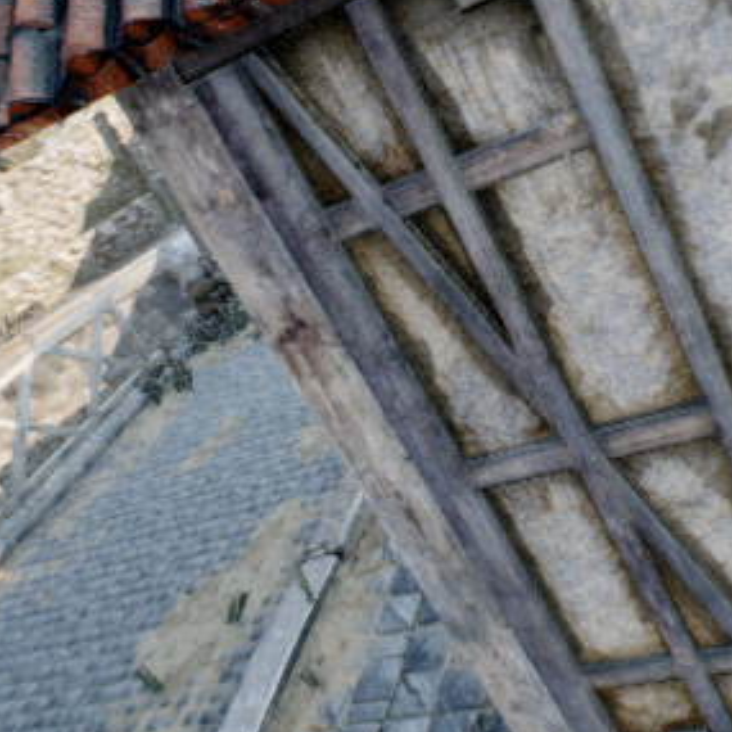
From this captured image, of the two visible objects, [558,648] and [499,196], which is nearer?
[499,196]

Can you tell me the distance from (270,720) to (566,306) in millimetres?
3155

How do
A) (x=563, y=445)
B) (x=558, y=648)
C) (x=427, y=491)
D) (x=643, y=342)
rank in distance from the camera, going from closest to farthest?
1. (x=643, y=342)
2. (x=563, y=445)
3. (x=427, y=491)
4. (x=558, y=648)

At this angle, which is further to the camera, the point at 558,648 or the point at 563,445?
the point at 558,648

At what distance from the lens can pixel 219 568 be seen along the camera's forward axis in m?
5.95

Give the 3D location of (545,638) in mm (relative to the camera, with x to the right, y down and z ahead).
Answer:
(605, 872, 2786)

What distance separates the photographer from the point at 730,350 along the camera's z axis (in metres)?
2.04

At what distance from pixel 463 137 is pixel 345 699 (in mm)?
3193

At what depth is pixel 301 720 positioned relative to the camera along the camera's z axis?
4.34 m

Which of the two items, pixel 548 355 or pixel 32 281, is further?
pixel 32 281

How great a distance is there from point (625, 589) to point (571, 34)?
173cm

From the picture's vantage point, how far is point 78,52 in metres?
1.98

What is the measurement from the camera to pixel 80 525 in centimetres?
781

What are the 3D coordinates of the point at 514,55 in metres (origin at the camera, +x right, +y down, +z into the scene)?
(0.35, -0.72, 1.80)

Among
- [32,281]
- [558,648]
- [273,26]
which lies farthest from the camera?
[32,281]

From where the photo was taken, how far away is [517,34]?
5.80ft

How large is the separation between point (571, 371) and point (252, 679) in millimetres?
3151

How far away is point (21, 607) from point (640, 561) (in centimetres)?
581

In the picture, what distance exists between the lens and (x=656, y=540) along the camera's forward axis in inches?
95.4

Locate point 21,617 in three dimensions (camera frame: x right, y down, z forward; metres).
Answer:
(-2.52, 1.82, 6.88)

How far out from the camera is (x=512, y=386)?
2316 mm

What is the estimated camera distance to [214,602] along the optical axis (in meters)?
5.64

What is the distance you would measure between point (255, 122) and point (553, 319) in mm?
930
